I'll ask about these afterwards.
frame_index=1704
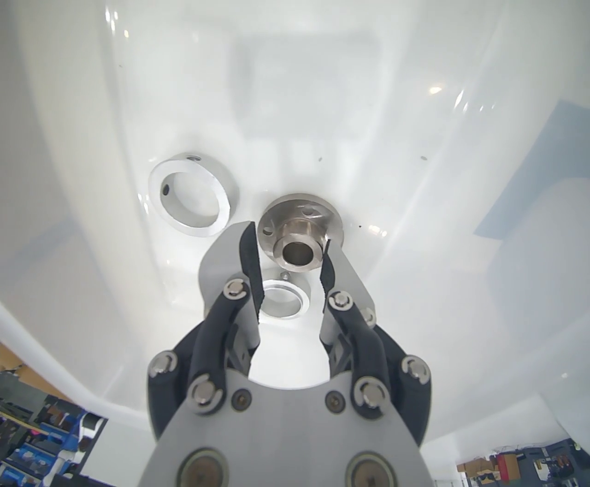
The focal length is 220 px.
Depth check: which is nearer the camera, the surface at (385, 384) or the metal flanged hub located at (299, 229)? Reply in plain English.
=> The surface at (385, 384) is nearer the lens.
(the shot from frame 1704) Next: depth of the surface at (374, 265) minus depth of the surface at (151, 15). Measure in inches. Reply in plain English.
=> 2.7 in farther.
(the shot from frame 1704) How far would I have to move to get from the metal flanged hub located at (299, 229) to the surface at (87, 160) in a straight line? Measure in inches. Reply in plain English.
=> Around 5.8 in, point to point.
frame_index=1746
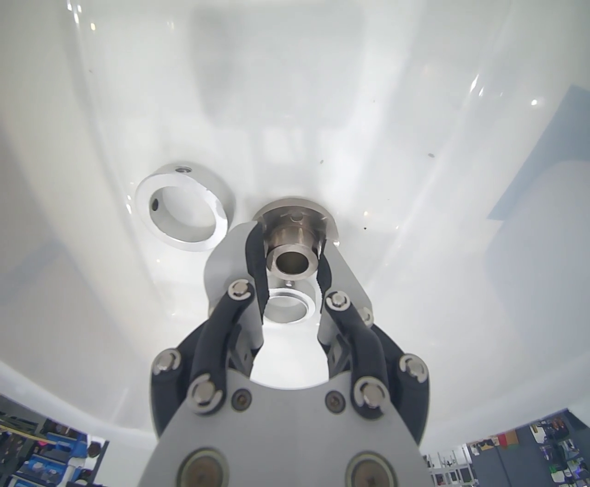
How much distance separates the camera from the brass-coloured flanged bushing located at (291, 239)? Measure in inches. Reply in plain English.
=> Estimated at 5.0 in.
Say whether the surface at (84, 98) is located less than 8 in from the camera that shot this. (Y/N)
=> Y
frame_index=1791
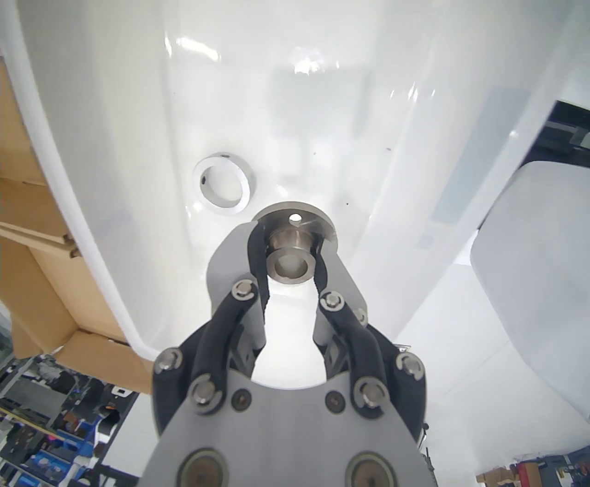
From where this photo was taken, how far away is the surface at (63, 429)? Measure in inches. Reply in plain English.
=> Estimated at 97.6 in.
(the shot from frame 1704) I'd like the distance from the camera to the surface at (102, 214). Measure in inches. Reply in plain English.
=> Its depth is about 6.4 in.
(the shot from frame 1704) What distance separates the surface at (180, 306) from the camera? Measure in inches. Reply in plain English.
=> Roughly 8.7 in from the viewpoint.
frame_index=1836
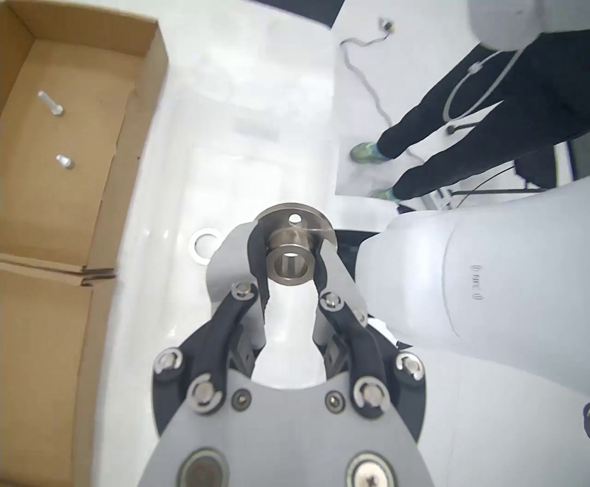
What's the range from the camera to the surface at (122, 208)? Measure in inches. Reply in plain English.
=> Depth: 10.6 in.
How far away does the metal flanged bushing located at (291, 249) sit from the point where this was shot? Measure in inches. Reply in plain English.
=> About 4.7 in.
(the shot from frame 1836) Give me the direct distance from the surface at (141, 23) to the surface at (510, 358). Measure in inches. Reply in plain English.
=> Straight line: 23.3 in.
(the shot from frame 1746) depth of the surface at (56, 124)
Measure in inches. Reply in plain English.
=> Roughly 4.1 in from the viewpoint.
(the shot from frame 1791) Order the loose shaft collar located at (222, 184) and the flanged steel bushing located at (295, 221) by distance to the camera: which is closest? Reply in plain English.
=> The flanged steel bushing is closer to the camera.
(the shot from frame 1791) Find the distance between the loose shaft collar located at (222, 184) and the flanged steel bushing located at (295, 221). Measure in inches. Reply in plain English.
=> 3.8 in or so.
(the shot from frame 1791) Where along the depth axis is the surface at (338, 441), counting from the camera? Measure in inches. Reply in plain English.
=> That's 2.0 in.
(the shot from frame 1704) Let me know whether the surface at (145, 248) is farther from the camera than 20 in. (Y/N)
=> N
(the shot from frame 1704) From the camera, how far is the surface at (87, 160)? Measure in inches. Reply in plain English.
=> Approximately 5.4 in.
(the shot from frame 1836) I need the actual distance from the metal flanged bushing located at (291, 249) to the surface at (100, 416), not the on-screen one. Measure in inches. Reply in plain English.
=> Best guess: 13.7 in.
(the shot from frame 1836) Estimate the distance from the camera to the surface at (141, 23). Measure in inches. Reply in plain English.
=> Maybe 9.9 in.
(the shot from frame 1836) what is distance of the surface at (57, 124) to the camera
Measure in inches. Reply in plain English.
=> Roughly 10.6 in from the viewpoint.
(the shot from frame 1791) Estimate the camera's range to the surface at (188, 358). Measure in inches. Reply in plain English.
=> The depth is 2.8 in.
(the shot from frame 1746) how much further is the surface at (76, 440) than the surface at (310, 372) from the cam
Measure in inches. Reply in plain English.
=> Approximately 84.6 in.
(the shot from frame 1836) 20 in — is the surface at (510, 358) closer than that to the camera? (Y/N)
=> Y
